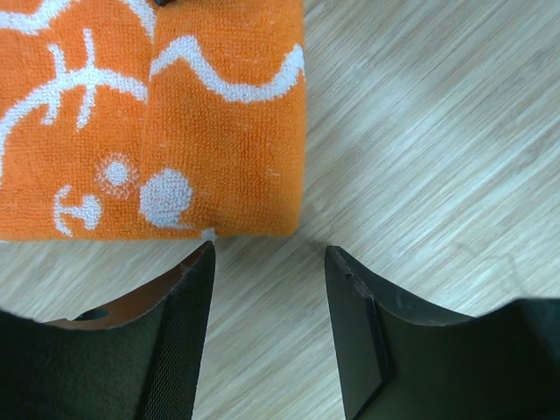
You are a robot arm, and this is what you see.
> Which has the lower depth value, the spot at pixel (157, 293) or the spot at pixel (7, 209)?
the spot at pixel (157, 293)
> how far the spot at pixel (74, 99) from the spot at pixel (157, 293)
0.089 m
> Camera-to-spot at pixel (507, 178) range?
0.142 m
